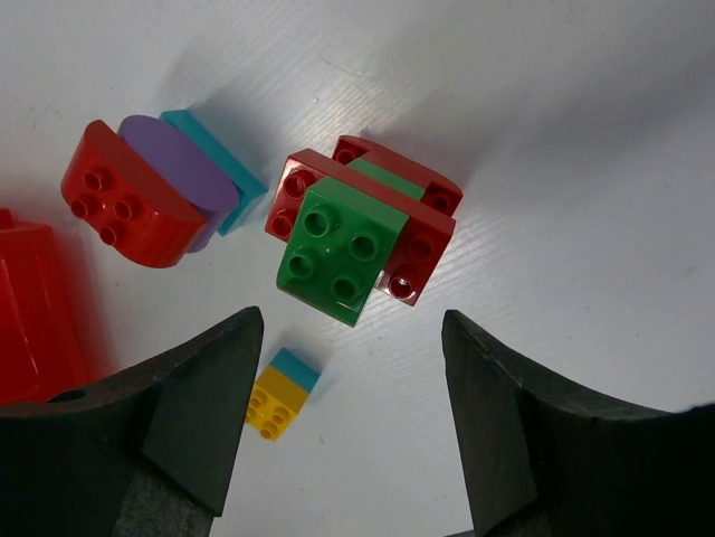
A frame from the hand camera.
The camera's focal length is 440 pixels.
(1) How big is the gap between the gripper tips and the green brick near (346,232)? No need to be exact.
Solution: about 3 cm
